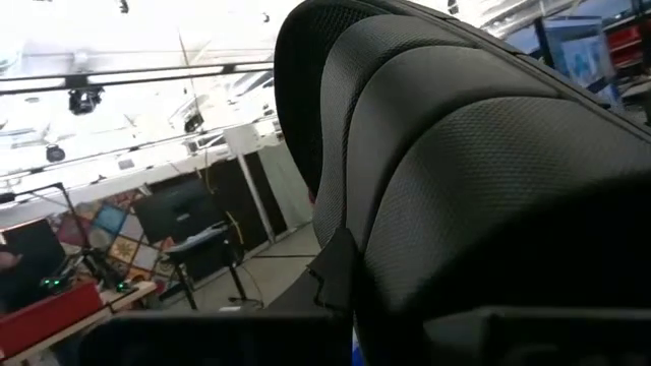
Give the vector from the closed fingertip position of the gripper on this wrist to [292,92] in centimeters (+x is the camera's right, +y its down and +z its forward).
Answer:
(-2.7, -6.2, 4.1)

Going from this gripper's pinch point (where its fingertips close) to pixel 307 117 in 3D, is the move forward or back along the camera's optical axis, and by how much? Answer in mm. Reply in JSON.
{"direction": "forward", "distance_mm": 41}

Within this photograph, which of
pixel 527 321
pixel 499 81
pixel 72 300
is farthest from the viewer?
pixel 72 300

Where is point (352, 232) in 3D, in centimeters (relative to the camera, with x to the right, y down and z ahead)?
(0.7, 1.4, 9.9)

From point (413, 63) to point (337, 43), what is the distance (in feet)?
0.137

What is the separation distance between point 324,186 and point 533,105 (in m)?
0.074

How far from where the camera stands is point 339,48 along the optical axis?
12.3 cm

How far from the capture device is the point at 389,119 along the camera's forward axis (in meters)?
0.089

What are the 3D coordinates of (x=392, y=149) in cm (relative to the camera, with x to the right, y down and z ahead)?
(1.6, -0.9, 8.5)

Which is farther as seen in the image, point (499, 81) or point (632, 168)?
point (499, 81)

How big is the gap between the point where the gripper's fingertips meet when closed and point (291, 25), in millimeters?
96

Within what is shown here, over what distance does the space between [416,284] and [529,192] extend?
0.028 meters

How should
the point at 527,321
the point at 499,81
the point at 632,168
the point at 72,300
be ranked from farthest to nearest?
the point at 72,300
the point at 499,81
the point at 632,168
the point at 527,321

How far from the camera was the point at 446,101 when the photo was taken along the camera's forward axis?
0.081 metres

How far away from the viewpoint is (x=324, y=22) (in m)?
0.135

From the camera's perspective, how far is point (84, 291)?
2247 mm

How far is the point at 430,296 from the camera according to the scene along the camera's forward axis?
63 millimetres

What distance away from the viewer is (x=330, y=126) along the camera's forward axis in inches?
4.83

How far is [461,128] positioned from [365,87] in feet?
0.124

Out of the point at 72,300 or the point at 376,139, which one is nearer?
the point at 376,139

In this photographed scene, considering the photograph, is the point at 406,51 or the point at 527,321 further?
the point at 406,51

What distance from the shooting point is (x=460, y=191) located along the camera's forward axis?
6.8cm

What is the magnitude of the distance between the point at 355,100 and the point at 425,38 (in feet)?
0.100

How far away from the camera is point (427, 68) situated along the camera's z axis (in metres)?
0.093

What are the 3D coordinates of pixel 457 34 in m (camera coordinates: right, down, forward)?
(0.044, -0.052, 0.112)

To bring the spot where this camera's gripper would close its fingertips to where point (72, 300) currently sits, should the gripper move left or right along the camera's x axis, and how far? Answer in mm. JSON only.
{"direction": "left", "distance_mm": 1742}
